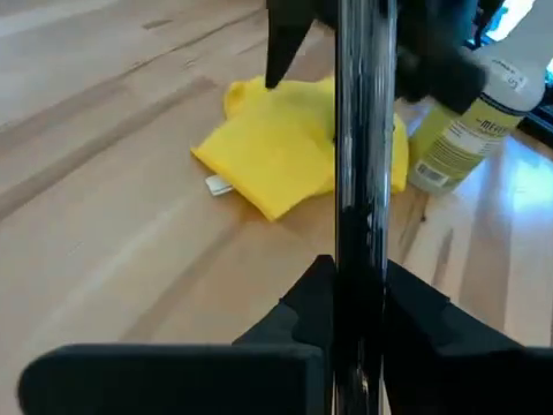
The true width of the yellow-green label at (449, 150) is 6.3 centimetres.
